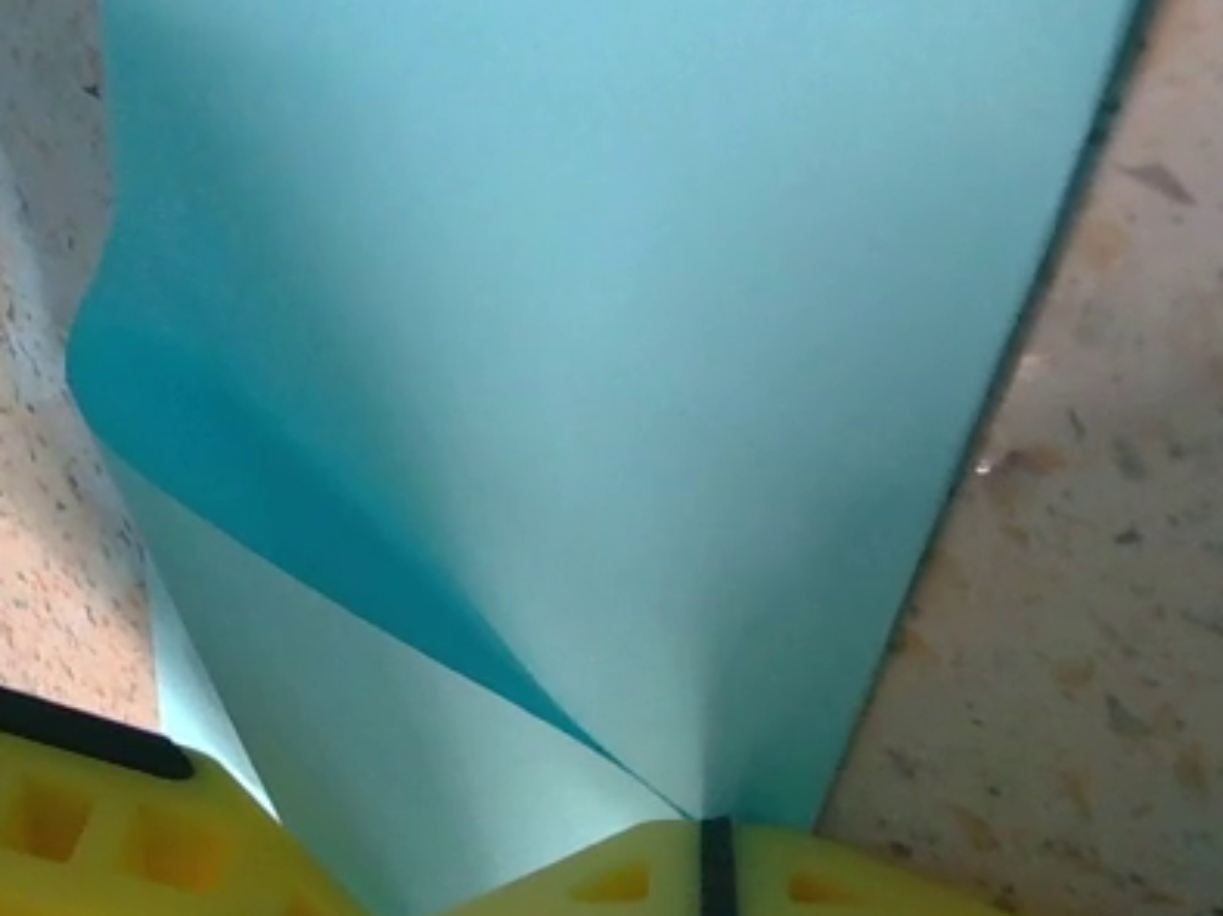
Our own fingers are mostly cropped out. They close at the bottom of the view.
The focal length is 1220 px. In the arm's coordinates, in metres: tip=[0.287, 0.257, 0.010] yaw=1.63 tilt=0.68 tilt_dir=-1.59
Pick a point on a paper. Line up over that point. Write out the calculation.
Paper: pixel (613, 57)
Where the gripper would land: (746, 862)
Error right in the image ≈ -0.009 m
Error up in the image ≈ 0.061 m
Image right, in the arm's axes = (cos(yaw), sin(yaw)) = (cos(1.63), sin(1.63)) = (-0.059, 0.998)
Image up, in the arm's axes = (-sin(yaw), cos(yaw)) = (-0.998, -0.059)
Move = error right * image right + error up * image up = -0.009 * (-0.059, 0.998) + 0.061 * (-0.998, -0.059) = (-0.060, -0.013) m
New position = tip + move = (0.287, 0.257) + (-0.060, -0.013) = (0.227, 0.244) m
Length of the move = sqrt((-0.060)^2 + (-0.013)^2) = 0.061 m
Lined up to begin with (within 0.02 m)? 0.061 >= 0.02, so no
